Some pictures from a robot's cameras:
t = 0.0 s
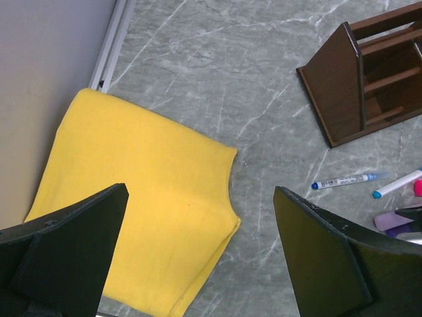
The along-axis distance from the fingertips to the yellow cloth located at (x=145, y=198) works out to eleven centimetres.
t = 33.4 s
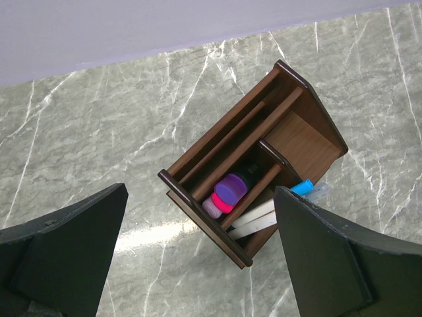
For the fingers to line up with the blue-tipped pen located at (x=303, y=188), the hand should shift ten centimetres right.
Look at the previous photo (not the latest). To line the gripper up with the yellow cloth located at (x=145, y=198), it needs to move nine centimetres left.
